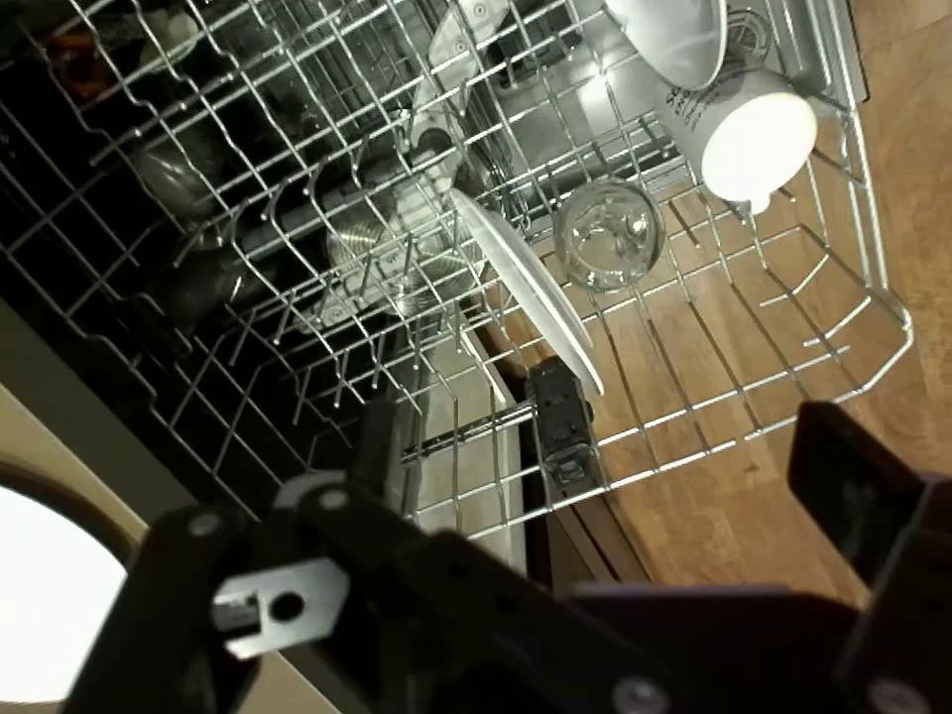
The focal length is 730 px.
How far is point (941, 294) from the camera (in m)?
1.38
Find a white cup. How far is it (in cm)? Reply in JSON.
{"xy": [758, 148], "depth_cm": 49.9}
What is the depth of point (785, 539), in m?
1.78
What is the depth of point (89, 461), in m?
0.38
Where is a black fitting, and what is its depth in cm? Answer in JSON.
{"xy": [563, 422], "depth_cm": 64.7}
